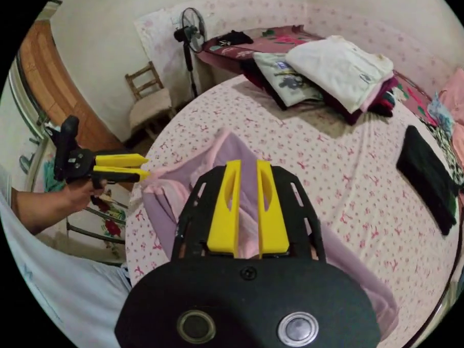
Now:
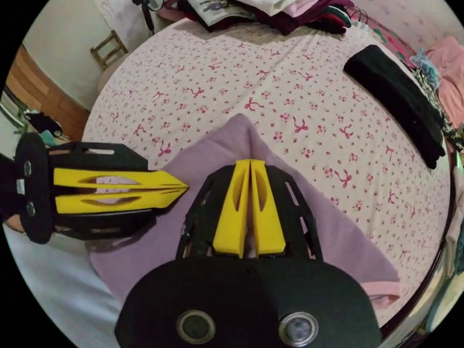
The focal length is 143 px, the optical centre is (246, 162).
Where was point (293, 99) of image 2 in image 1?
[369, 208]
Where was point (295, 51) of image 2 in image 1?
[364, 149]
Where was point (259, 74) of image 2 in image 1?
[344, 181]
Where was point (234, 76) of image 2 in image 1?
[324, 182]
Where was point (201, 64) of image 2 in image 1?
[288, 157]
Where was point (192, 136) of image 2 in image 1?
hidden
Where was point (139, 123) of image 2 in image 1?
hidden
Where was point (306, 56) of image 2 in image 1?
[371, 153]
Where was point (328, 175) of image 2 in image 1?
[386, 265]
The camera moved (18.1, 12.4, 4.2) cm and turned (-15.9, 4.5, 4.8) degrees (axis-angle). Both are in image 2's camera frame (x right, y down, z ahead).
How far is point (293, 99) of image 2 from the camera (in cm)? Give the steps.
Same point in image 1: (369, 208)
Lens distortion: too large to triangulate
Depth: about 24.2 cm
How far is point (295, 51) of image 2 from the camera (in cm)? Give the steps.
Same point in image 1: (364, 149)
Lens distortion: too large to triangulate
Depth: about 28.9 cm
